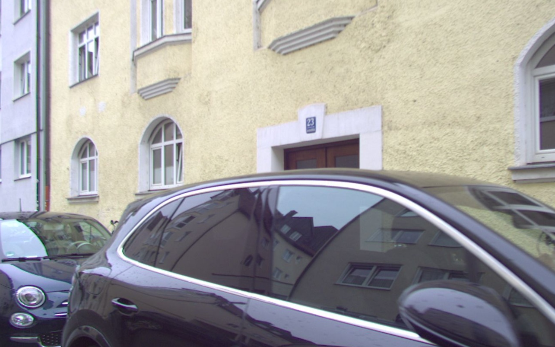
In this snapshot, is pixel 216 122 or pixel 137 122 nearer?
pixel 216 122

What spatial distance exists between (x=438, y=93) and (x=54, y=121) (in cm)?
1227

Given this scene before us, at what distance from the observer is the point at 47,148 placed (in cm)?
1388

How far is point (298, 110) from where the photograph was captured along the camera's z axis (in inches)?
271

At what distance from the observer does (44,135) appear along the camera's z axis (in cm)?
1429

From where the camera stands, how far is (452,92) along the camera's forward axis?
5.29 m

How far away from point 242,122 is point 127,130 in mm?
4116

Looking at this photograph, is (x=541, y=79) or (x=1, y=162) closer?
(x=541, y=79)

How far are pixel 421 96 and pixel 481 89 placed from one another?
0.73m

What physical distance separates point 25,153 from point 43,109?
2.40m

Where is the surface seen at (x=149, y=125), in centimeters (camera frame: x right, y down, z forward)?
(-291, -105, 1008)

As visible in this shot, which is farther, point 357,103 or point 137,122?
point 137,122

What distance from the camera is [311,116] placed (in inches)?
264

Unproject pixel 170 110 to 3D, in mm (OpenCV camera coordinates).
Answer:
(-2282, -1300, 9462)

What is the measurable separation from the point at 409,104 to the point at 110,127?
8217 mm

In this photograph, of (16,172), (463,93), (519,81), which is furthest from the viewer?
(16,172)

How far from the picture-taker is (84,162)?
12.8 meters

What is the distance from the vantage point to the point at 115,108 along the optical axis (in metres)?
11.2

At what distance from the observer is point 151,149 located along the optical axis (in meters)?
10.3

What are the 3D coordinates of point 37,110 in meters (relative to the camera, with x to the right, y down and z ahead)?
(-7.65, -1.93, 14.27)

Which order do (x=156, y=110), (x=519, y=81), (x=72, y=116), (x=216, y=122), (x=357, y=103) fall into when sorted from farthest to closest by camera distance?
(x=72, y=116) → (x=156, y=110) → (x=216, y=122) → (x=357, y=103) → (x=519, y=81)

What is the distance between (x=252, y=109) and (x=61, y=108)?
848 cm

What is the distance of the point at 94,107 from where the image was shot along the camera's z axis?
12004mm
